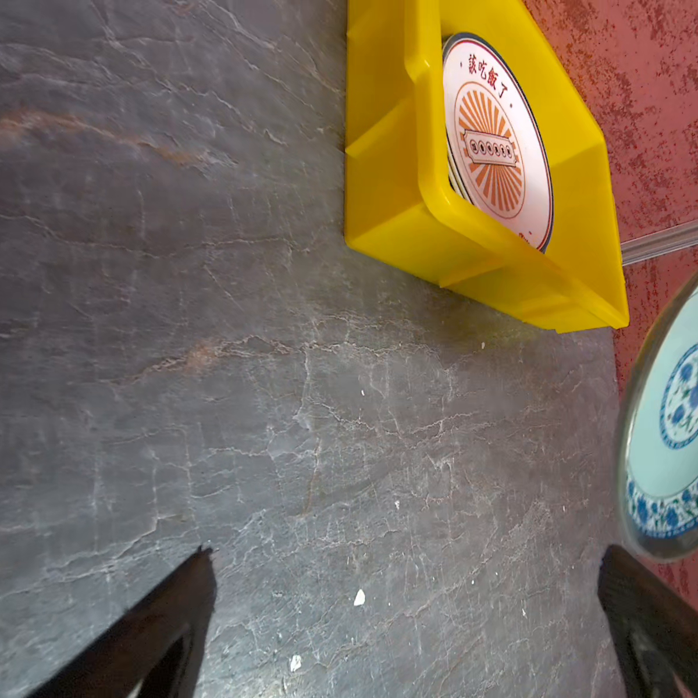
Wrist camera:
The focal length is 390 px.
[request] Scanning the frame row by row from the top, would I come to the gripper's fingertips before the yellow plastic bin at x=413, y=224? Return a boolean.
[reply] false
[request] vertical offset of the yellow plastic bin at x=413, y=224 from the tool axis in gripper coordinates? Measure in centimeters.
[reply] 4.1 centimeters up
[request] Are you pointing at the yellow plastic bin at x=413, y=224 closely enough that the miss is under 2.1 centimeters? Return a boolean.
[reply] false
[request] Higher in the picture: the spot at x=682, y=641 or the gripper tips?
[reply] the gripper tips
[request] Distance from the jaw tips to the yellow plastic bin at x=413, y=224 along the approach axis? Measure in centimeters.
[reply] 18.8 centimeters
